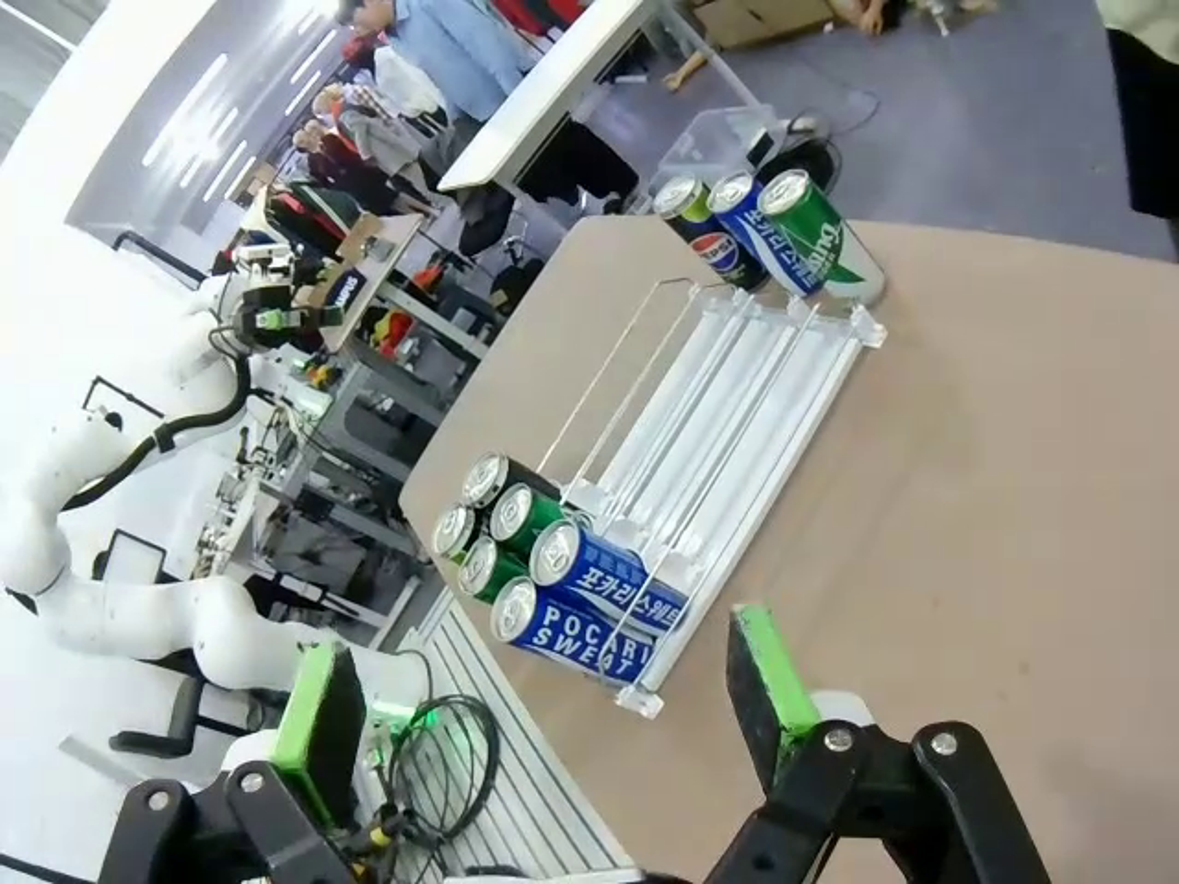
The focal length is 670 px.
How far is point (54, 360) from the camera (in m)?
2.87
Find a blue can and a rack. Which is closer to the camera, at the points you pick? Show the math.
Blue can: at (535, 621), depth ≈ 46.6 cm
Rack: at (710, 431), depth ≈ 62.4 cm
Comparison: 46.6 < 62.4
Closer to the camera: blue can
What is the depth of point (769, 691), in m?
0.11
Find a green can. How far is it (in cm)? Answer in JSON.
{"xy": [796, 207], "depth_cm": 49.3}
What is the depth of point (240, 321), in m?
0.79
